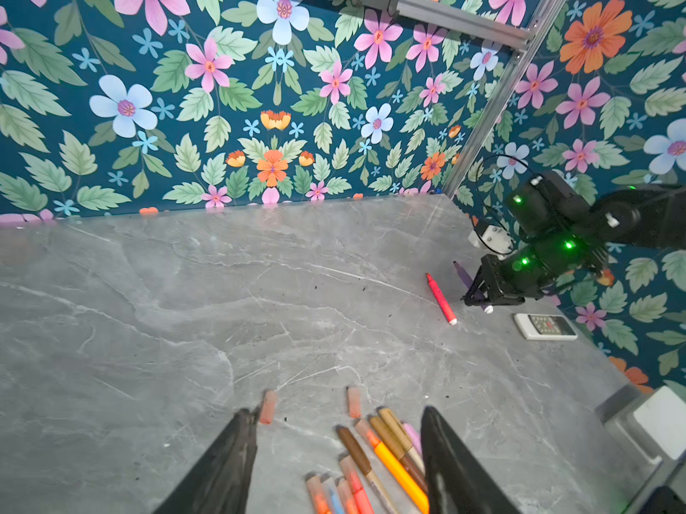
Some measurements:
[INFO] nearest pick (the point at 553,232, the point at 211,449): The point at 211,449
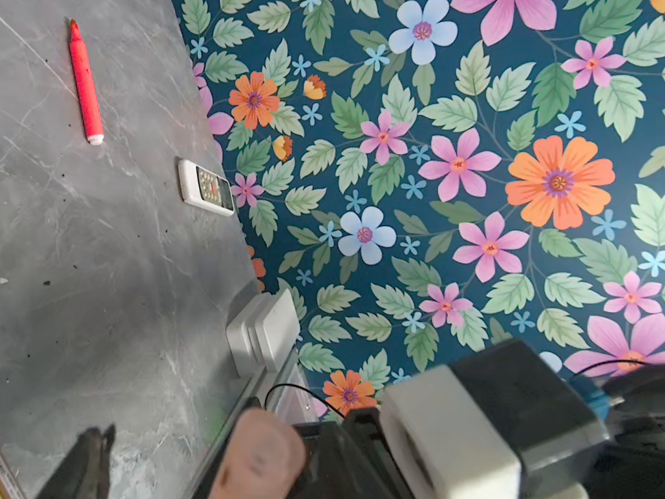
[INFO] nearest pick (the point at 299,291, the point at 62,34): The point at 62,34
